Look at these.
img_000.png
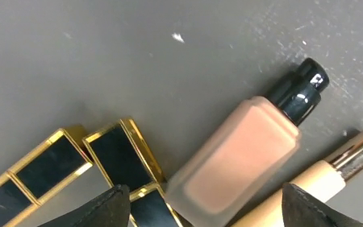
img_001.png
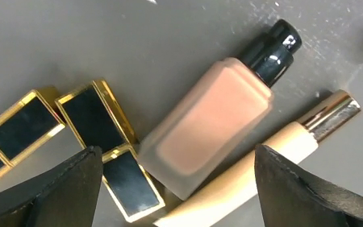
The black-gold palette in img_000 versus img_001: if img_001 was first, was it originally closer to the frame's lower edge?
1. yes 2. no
2. no
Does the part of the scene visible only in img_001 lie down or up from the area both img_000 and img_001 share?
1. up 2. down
2. down
